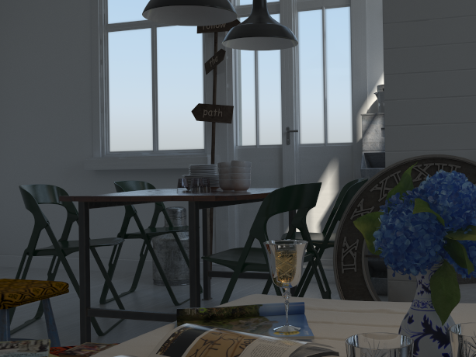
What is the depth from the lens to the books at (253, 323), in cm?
153.2
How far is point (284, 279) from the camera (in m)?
1.446
